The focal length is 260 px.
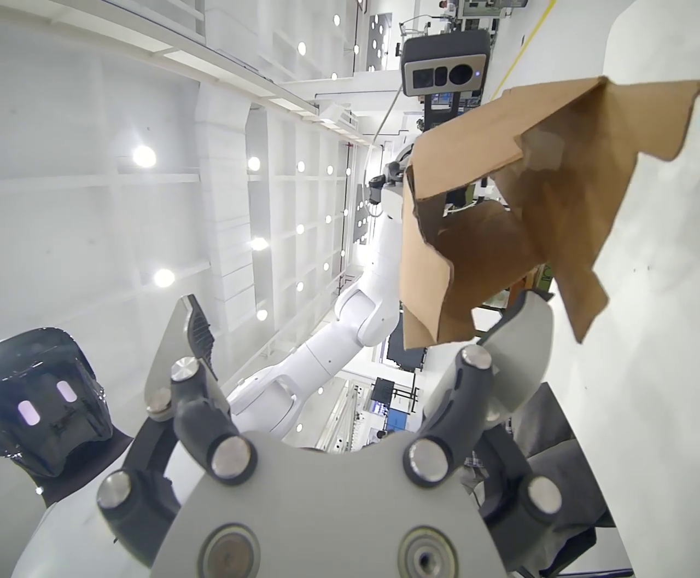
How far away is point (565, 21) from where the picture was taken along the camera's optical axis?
150.6 cm

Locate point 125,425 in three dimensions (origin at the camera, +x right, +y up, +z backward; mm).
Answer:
(-3121, -2178, -3493)

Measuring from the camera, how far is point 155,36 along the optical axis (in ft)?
8.574

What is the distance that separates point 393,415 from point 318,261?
144.82 inches

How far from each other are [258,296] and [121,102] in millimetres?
3402

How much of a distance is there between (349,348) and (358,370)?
207.16 inches

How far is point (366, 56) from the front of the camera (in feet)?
18.275

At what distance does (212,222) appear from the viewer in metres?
3.997

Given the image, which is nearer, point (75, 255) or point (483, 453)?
point (483, 453)

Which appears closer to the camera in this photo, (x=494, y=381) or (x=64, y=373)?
(x=494, y=381)

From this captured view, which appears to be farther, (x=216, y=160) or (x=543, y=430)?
(x=216, y=160)

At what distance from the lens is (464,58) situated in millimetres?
188

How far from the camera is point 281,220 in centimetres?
508.4

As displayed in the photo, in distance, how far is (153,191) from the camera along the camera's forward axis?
3.440m

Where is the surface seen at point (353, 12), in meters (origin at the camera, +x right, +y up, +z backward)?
(0.207, 5.647, -5.351)

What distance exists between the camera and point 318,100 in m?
4.669

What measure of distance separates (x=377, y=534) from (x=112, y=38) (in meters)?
4.393
